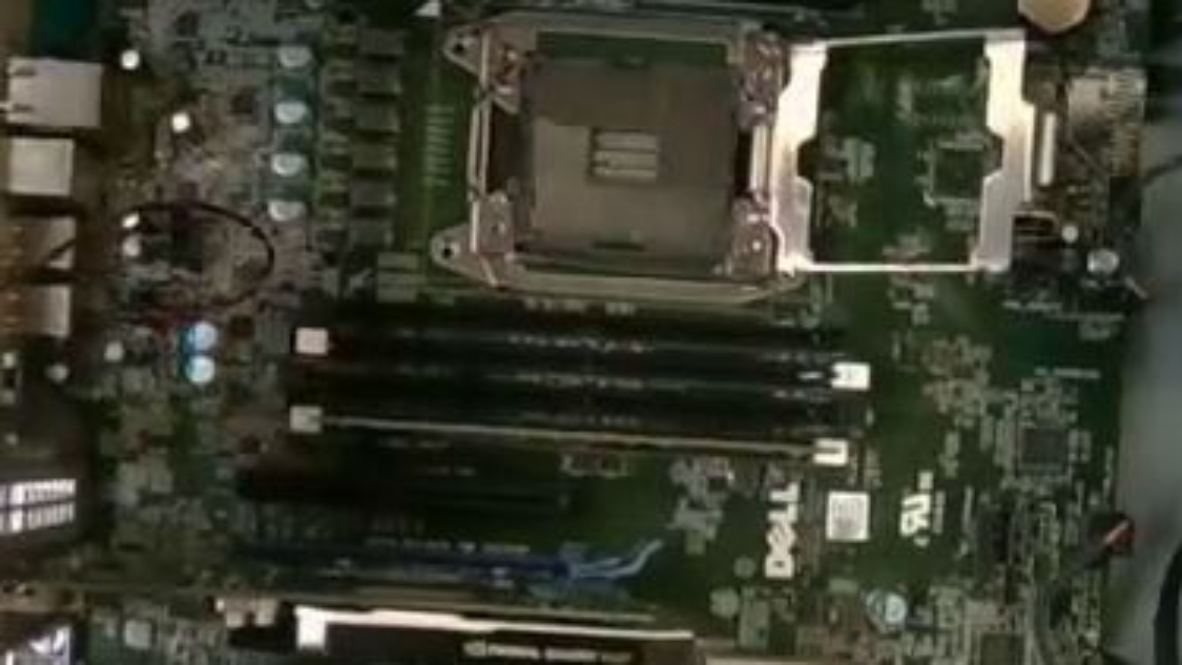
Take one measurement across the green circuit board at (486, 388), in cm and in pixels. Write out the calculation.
Actual size ≈ 28.8 cm
Opposite edges: (76, 377), (1116, 405)
Size in pixels = √((1116 - 76)² + (405 - 377)²) = 1040 px
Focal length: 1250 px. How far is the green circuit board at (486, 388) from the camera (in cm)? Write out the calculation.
Distance from the camera = focal length · actual size / size in pixels = 1250 · 28.8 / 1040 = 34.6 cm
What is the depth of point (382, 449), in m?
0.341
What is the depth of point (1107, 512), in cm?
34.7
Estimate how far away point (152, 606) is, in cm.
27.9
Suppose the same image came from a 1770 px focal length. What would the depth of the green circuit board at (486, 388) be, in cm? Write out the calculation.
Distance from the camera = focal length · actual size / size in pixels = 1770 · 28.8 / 1040 = 49.0 cm
